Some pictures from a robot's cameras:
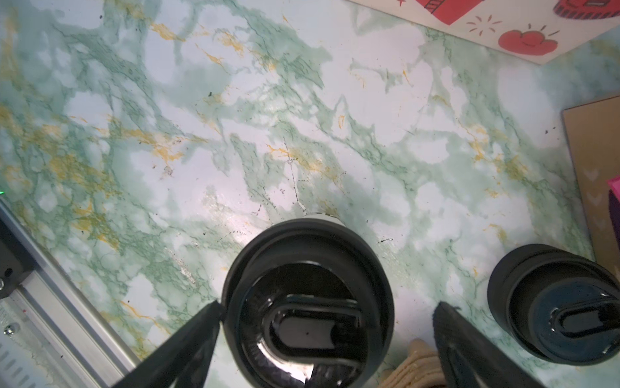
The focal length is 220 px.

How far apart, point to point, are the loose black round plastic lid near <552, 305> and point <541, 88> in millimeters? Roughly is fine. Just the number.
156
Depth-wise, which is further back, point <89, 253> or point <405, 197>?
point <89, 253>
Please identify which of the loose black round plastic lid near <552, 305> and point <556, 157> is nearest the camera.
loose black round plastic lid near <552, 305>
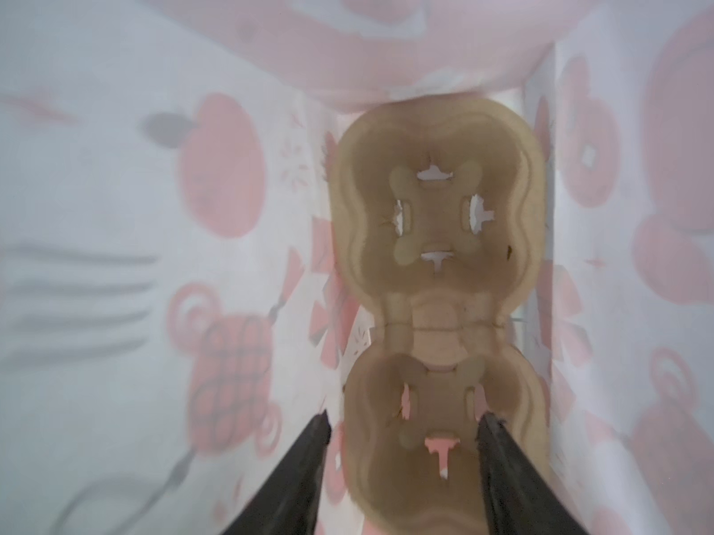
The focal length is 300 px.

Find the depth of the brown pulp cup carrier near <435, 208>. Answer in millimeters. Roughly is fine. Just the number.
119
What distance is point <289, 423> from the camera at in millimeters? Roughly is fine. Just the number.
108
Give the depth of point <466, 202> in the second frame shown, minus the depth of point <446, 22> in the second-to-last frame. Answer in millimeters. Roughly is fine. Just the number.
-57
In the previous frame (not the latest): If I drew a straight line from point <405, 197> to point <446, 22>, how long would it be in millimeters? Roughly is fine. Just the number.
140
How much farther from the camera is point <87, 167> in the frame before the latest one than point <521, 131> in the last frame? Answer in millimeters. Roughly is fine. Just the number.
206
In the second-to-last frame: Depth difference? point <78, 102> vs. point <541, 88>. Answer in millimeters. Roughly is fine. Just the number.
125
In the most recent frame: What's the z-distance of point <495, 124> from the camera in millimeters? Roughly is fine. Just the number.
91
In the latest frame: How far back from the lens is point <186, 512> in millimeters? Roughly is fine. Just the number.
78
